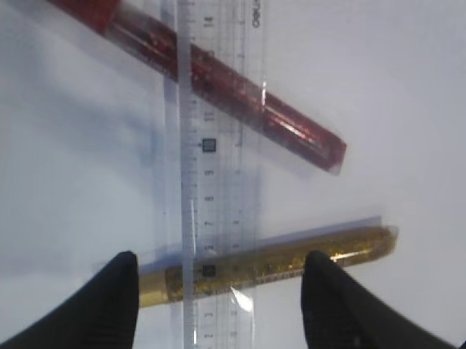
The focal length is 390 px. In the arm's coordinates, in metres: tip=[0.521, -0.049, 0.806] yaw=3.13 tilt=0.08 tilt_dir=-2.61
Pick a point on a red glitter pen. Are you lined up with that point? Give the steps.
Red glitter pen: pixel (132, 29)
Going straight down, the gripper lands at: (213, 220)
Error right in the picture ≈ -0.028 m
Error up in the picture ≈ 0.073 m
Picture right, in the arm's axes = (cos(yaw), sin(yaw)) = (cos(3.13), sin(3.13)) = (-1.000, 0.012)
Picture up, in the arm's axes = (-sin(yaw), cos(yaw)) = (-0.012, -1.000)
Move = error right × picture right + error up × picture up = -0.028 × (-1.000, 0.012) + 0.073 × (-0.012, -1.000) = (0.027, -0.073) m
Goal = tip + move = (0.521, -0.049) + (0.027, -0.073) = (0.548, -0.122) m
Distance to move = √(0.027² + (-0.073)²) = 0.078 m
Lined up (within 0.02 m)? 0.078 ≥ 0.02, so no
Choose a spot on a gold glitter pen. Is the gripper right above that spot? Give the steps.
Gold glitter pen: pixel (363, 244)
Going straight down, the gripper lands at: (213, 220)
Error right in the picture ≈ 0.060 m
Error up in the picture ≈ -0.007 m
Picture right, in the arm's axes = (cos(yaw), sin(yaw)) = (cos(3.13), sin(3.13)) = (-1.000, 0.012)
Picture up, in the arm's axes = (-sin(yaw), cos(yaw)) = (-0.012, -1.000)
Move = error right × picture right + error up × picture up = 0.060 × (-1.000, 0.012) + (-0.007) × (-0.012, -1.000) = (-0.060, 0.008) m
Goal = tip + move = (0.521, -0.049) + (-0.060, 0.008) = (0.461, -0.041) m
Distance to move = √((-0.060)² + 0.008²) = 0.061 m
Lined up (within 0.02 m)? 0.061 ≥ 0.02, so no
